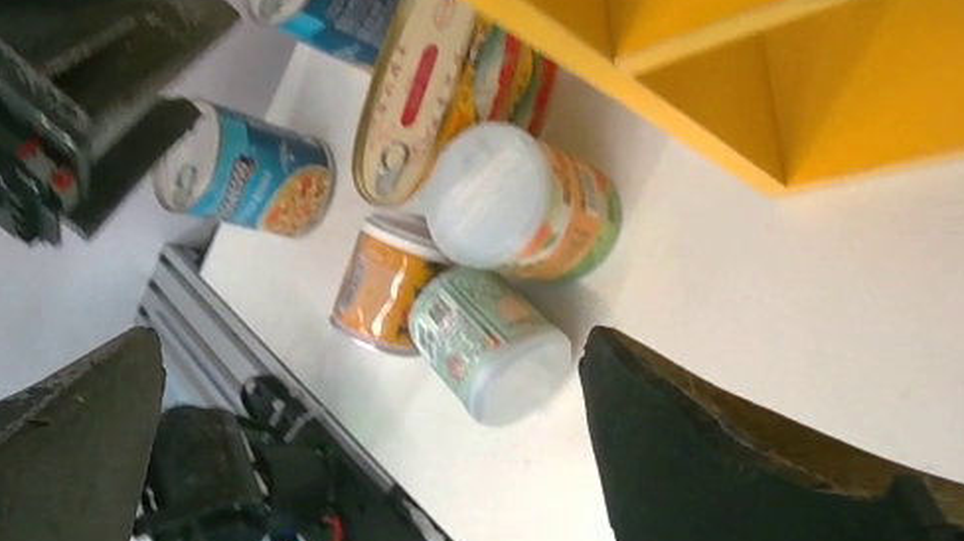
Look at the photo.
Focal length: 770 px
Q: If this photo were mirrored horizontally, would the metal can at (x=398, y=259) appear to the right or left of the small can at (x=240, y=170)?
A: left
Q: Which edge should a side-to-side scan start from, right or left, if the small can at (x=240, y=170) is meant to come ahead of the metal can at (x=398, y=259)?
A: left
